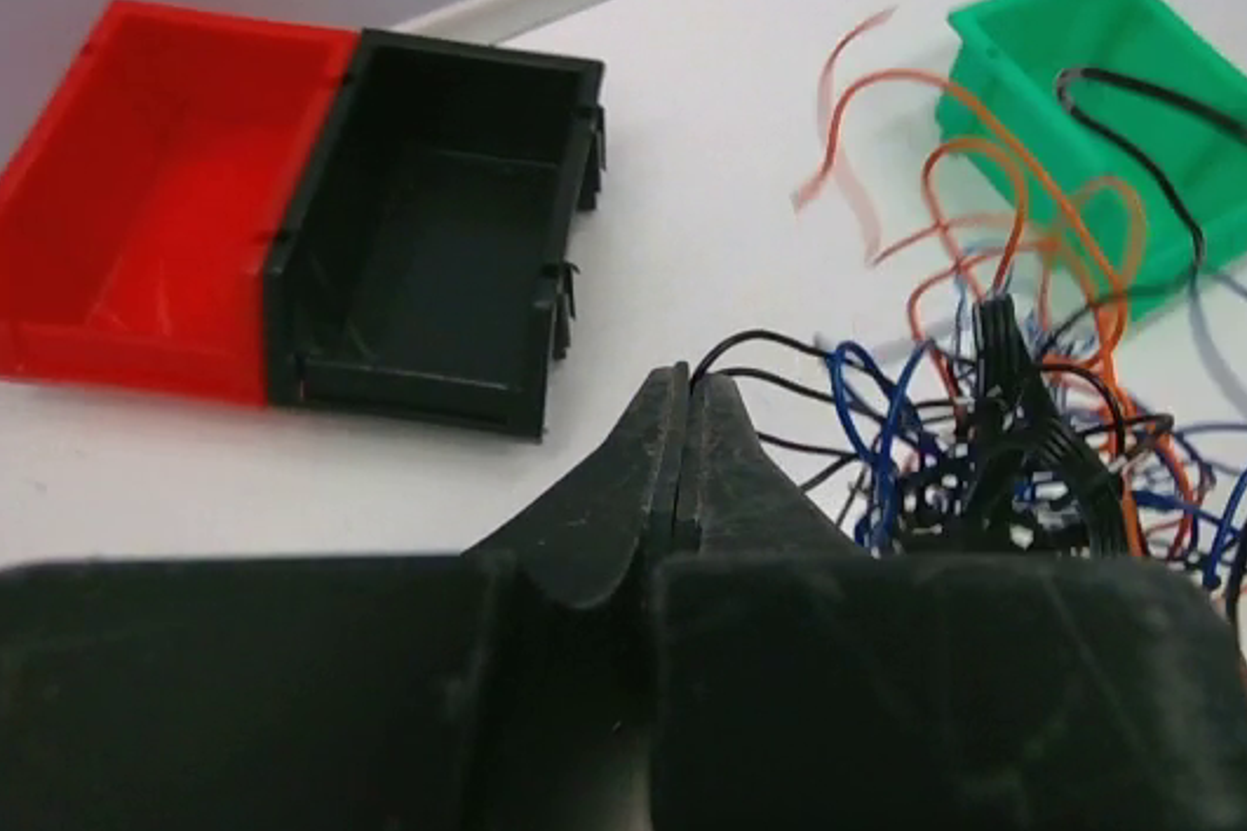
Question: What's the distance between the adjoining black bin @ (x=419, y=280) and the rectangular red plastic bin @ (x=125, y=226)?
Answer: 5.7 inches

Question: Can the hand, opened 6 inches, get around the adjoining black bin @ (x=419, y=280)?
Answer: yes

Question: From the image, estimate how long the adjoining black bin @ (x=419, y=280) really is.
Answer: 7.0 inches

